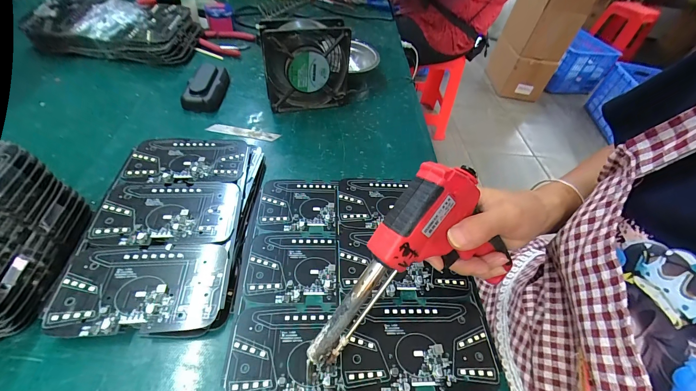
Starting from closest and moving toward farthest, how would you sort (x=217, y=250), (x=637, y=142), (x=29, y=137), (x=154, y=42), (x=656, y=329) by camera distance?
(x=656, y=329) → (x=637, y=142) → (x=217, y=250) → (x=29, y=137) → (x=154, y=42)

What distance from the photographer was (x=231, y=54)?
1.847ft

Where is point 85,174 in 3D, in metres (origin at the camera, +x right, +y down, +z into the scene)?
(-0.307, -0.024, 0.359)

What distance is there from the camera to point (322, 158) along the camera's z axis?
0.416 m

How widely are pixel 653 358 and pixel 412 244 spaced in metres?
0.147

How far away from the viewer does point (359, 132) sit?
1.506 ft

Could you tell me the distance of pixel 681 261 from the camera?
181 mm

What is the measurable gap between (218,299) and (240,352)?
0.047m

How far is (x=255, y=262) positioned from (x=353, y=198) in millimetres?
133

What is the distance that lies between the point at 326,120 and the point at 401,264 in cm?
31.4

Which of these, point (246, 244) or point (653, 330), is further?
point (246, 244)

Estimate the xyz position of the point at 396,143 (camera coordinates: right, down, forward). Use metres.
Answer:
(0.071, -0.076, 0.450)

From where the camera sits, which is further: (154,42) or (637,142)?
(154,42)

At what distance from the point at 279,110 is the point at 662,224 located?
0.437m

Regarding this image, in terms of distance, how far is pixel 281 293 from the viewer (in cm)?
28.6

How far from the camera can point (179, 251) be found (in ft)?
0.940

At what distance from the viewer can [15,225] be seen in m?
0.243

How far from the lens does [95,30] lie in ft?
1.623

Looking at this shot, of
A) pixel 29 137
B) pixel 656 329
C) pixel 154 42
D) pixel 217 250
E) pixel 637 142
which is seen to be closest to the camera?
pixel 656 329

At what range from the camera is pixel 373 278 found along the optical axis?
0.220m

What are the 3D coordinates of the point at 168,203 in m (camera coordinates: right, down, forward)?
(-0.186, 0.009, 0.318)

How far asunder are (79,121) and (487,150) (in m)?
1.713

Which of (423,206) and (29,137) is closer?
(423,206)
